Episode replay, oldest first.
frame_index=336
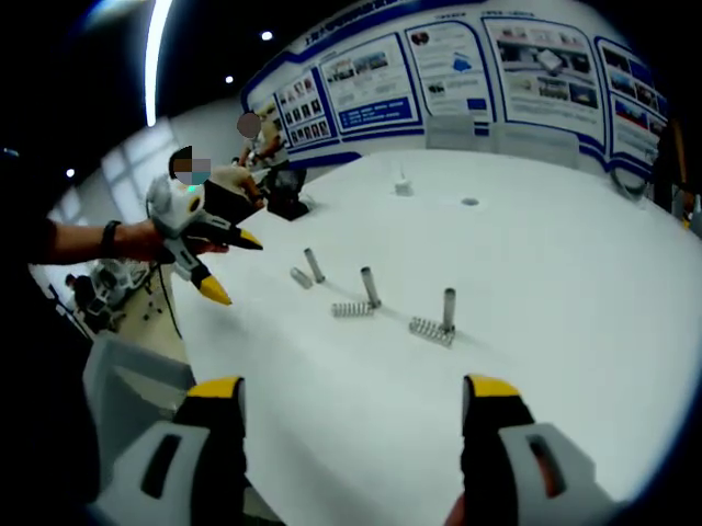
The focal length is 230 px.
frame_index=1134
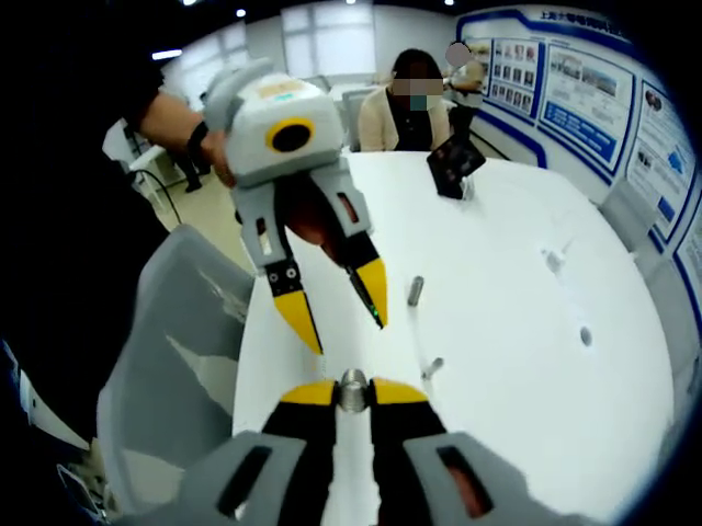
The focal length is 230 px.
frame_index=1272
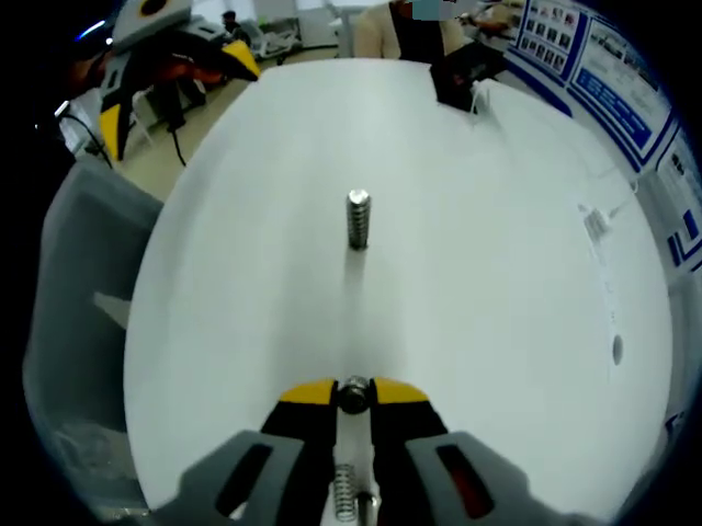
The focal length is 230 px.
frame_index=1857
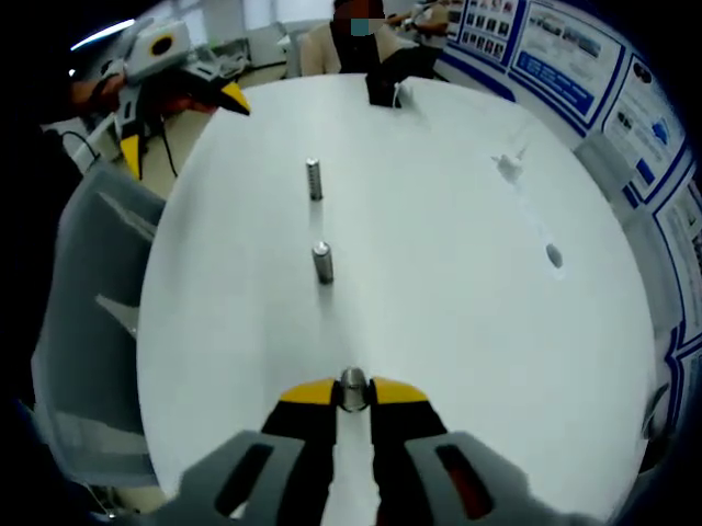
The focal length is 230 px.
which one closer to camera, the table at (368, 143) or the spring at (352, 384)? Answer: spring
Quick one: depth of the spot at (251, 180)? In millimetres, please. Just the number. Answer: 287
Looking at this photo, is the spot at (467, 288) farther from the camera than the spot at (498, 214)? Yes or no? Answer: no
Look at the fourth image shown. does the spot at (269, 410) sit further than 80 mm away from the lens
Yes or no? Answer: yes
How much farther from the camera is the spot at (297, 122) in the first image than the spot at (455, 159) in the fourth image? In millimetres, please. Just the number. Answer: 2570
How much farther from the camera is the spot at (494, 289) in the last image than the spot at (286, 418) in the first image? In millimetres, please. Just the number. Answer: 36
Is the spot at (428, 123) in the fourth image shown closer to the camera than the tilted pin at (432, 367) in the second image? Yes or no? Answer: no
